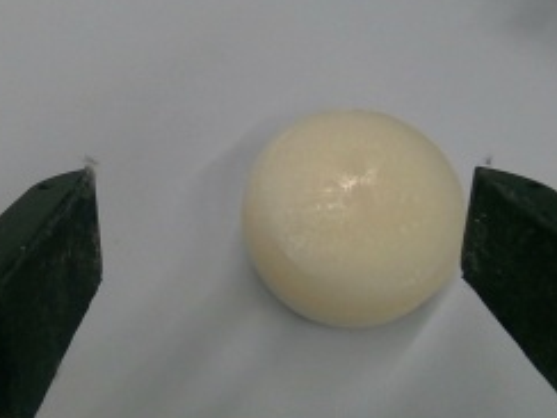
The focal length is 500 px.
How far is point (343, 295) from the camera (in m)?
0.136
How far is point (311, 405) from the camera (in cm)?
14.6
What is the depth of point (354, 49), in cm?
22.0
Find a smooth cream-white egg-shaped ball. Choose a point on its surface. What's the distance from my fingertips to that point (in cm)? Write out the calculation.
Where the fingertips would meet: pixel (273, 202), depth ≈ 11.4 cm
Smooth cream-white egg-shaped ball: pixel (352, 218), depth ≈ 14.1 cm
Forward = object depth - fingertip depth = 14.1 - 11.4 = 2.7 cm
Right of the fingertips ≈ 2.5 cm
Down from the fingertips ≈ 0.6 cm
Distance = √(forward² + right² + down²) = √(2.7² + 2.5² + 0.6²) = 3.7 cm
